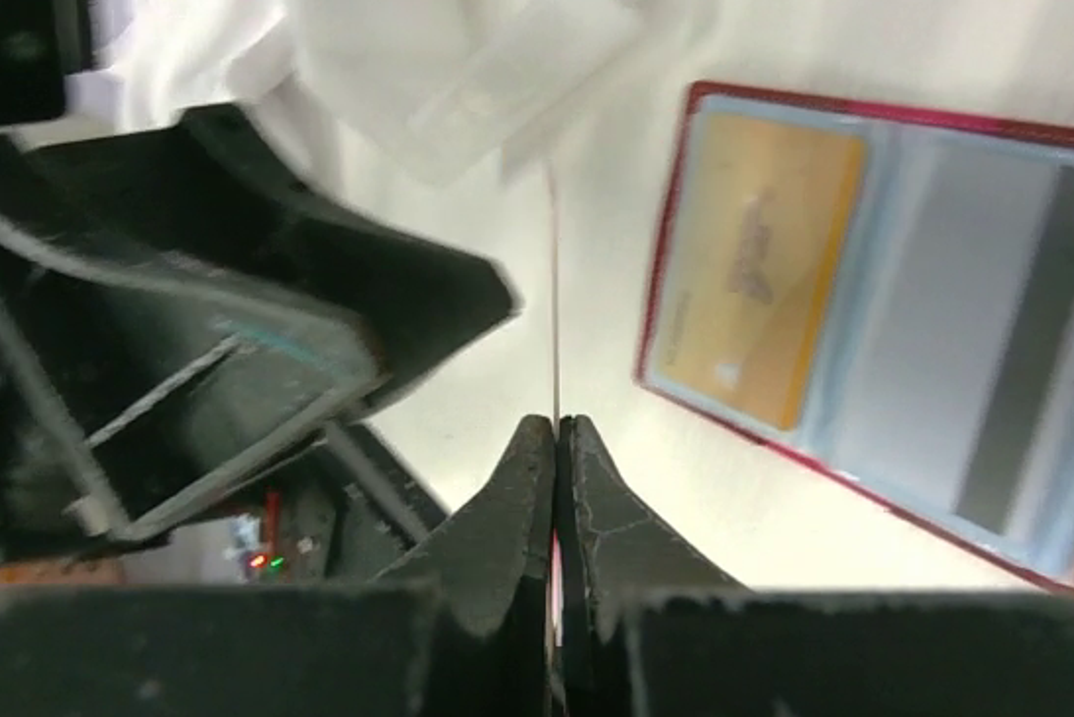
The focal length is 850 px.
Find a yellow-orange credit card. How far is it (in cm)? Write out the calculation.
Location: (774, 175)
Edges: (724, 403), (785, 122)
Apparent size = sqrt((785 - 724)^2 + (403 - 122)^2) = 288 px
Real size: about 8.5 cm
Distance from the camera = focal length * real size / apparent size = 850 * 8.5 / 288 = 25.1 cm
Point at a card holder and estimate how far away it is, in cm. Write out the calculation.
Location: (931, 274)
Edges: (874, 496), (999, 120)
Apparent size = sqrt((999 - 874)^2 + (496 - 120)^2) = 396 px
Real size: about 9.9 cm
Distance from the camera = focal length * real size / apparent size = 850 * 9.9 / 396 = 21.2 cm
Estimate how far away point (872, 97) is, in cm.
23.0
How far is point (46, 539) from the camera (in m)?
0.293
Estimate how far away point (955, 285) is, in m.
0.205
